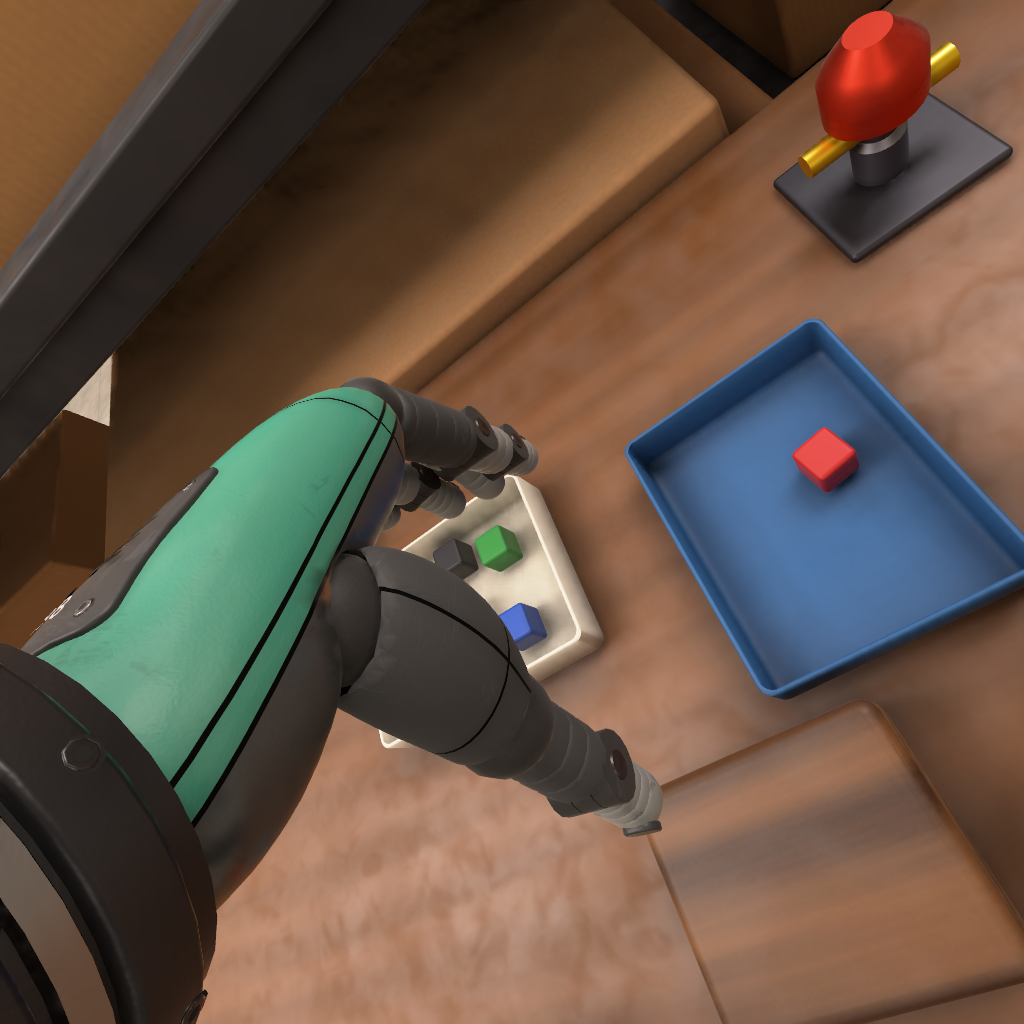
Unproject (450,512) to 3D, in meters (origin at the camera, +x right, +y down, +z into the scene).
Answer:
(-0.023, 0.000, 0.230)

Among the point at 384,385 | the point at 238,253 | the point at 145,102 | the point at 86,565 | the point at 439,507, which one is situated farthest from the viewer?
the point at 86,565

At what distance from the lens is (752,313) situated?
1.416 ft

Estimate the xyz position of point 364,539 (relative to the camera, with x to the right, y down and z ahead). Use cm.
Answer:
(-2.6, 0.5, 10.7)

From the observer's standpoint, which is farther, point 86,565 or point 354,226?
point 86,565

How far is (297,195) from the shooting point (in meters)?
0.816

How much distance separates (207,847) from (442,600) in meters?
0.047

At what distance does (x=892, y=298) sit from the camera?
382mm

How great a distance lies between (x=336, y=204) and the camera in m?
0.749

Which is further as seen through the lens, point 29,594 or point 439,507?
point 29,594

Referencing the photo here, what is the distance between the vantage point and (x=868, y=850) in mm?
260

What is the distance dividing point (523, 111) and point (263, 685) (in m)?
0.665

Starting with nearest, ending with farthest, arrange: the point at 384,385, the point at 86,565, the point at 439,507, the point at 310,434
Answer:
the point at 310,434 < the point at 384,385 < the point at 439,507 < the point at 86,565

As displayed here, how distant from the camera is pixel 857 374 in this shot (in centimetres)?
35.6

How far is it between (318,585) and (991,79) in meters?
0.529

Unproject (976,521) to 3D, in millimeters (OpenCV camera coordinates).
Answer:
(242, 5, 320)

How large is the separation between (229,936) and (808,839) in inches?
19.77

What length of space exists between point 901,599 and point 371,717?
0.325 m

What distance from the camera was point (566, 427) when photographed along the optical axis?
49.2 centimetres

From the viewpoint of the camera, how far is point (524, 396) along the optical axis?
1.727 ft

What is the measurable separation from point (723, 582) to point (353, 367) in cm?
42.6

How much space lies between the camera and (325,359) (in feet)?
2.164

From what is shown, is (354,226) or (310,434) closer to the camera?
(310,434)
